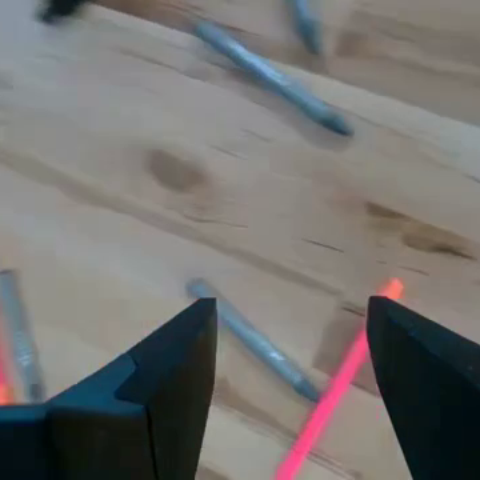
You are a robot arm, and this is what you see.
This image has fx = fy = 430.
If a reach ended at the grey stick at pixel [251, 342] instead of the pink pencil at pixel [335, 391], which way must the arm go to fix it, right or left?
=> right
Looking from the camera, where would a wedge on the pink pencil at pixel [335, 391] stop it from drifting sideways into the grey stick at pixel [251, 342], right or left?
=> left
